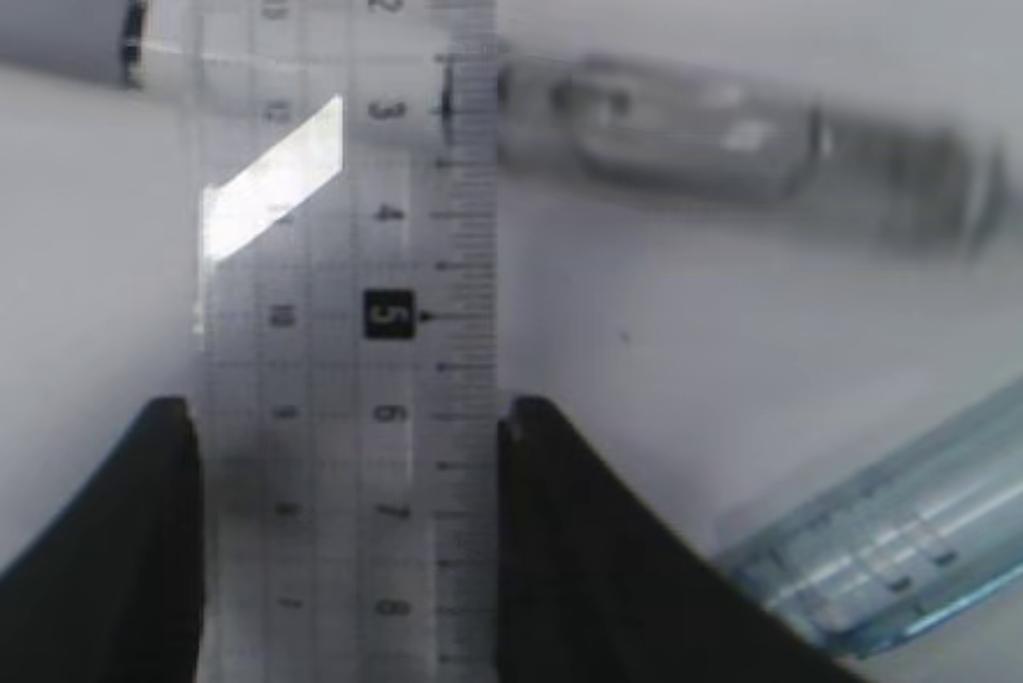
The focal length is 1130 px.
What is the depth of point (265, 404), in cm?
11.7
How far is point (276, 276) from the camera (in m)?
0.115
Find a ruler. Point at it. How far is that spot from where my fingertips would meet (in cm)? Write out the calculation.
Where the fingertips would meet: at (344, 432), depth ≈ 12.1 cm
Ruler: at (343, 216), depth ≈ 11.4 cm
Ahead = object depth − fingertip depth = 11.4 − 12.1 = -0.7 cm
Right of the fingertips ≈ 0.0 cm
Down from the fingertips ≈ -2.3 cm
Distance = √(ahead² + right² + down²) = √((-0.7)² + 0.0² + (-2.3)²) = 2.4 cm
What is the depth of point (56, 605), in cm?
8.0
